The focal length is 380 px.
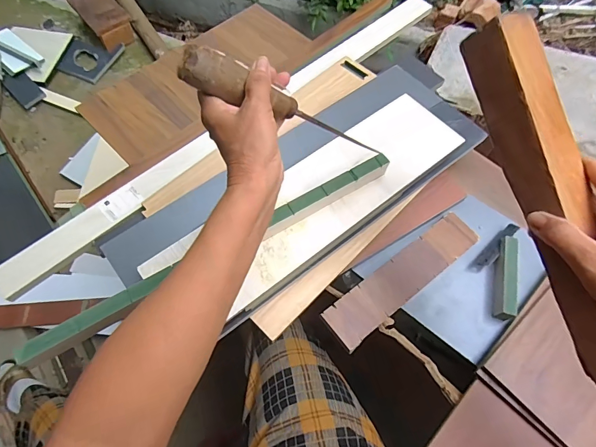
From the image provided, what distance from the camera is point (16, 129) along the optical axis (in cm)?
123.2

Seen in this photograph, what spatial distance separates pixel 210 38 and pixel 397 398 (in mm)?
743

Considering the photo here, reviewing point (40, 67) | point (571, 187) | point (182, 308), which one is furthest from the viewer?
point (40, 67)

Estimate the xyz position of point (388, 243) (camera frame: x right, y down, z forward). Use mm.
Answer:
(129, 28, 555)

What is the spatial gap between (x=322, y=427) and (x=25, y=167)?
1242 millimetres

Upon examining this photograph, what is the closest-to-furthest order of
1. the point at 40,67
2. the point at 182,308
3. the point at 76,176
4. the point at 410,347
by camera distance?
the point at 182,308, the point at 410,347, the point at 76,176, the point at 40,67

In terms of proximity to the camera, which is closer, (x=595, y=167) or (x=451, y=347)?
(x=595, y=167)

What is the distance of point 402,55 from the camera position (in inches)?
58.90

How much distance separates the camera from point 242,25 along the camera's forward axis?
2.425ft

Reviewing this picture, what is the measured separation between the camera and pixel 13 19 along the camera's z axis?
143.6 cm

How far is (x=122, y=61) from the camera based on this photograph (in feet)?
4.666

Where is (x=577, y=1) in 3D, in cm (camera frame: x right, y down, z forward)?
(112.1, -89.8, 162.2)

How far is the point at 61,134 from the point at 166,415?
4.327 ft

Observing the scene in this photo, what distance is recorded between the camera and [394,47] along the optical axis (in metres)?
1.513

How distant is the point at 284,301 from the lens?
48.6 centimetres

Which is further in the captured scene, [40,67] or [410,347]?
[40,67]

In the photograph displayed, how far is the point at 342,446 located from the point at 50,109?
1.434 meters

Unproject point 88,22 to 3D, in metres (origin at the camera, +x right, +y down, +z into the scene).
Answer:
(-0.787, -0.756, 1.346)

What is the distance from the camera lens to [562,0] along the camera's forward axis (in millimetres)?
1645

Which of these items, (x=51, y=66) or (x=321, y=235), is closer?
(x=321, y=235)

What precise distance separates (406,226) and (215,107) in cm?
35.9

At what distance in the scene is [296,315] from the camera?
0.485 meters
